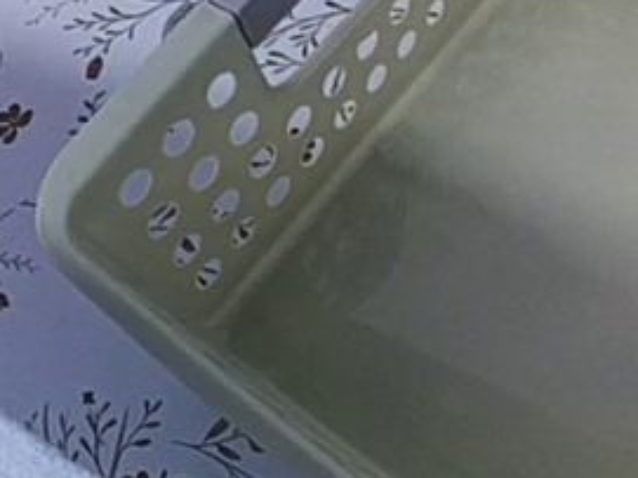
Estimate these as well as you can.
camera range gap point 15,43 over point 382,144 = 4.9cm
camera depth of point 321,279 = 22.8cm
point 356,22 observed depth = 20.6cm
